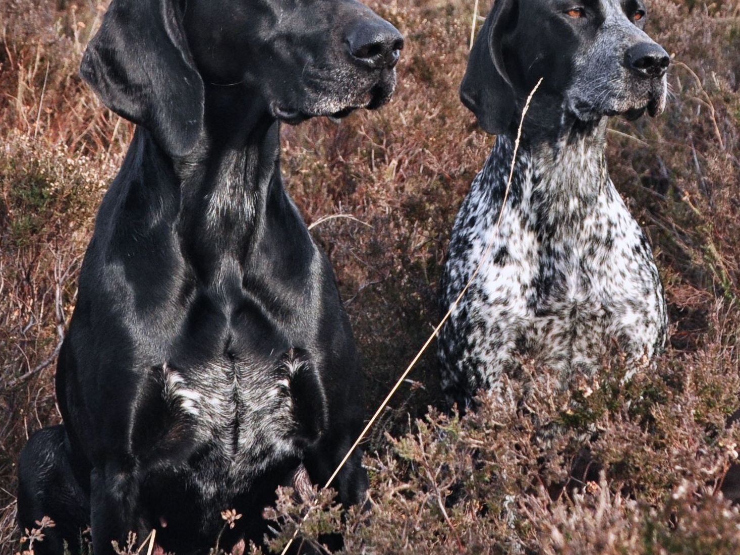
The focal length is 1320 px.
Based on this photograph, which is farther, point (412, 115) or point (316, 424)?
point (412, 115)

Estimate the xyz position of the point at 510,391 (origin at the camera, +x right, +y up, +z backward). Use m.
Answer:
(0.29, -0.24, -2.76)

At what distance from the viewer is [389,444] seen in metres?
3.33

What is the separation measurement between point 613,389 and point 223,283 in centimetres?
89

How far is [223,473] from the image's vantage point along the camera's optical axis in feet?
10.0

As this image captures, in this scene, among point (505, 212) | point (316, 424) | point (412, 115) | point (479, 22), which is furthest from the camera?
point (479, 22)

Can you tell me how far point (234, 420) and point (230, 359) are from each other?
0.46 feet

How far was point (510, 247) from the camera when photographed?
370 cm

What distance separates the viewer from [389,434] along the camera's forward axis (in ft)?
10.8

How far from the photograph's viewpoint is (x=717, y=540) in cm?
190

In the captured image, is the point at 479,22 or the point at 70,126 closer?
the point at 70,126

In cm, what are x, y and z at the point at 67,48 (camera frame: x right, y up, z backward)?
(-127, 97, -581)

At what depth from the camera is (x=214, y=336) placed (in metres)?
2.94

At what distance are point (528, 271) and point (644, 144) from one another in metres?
1.71

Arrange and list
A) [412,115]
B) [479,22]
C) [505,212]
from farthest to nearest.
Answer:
[479,22]
[412,115]
[505,212]

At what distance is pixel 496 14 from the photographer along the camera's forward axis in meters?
4.01

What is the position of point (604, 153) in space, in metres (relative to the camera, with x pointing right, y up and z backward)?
(0.83, 0.44, -4.65)

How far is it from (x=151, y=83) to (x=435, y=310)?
4.65 ft

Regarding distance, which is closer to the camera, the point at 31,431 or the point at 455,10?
the point at 31,431

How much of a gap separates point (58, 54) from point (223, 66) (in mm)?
2974

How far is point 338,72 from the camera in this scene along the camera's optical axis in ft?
9.61

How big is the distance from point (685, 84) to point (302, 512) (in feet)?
11.5

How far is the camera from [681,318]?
454 centimetres
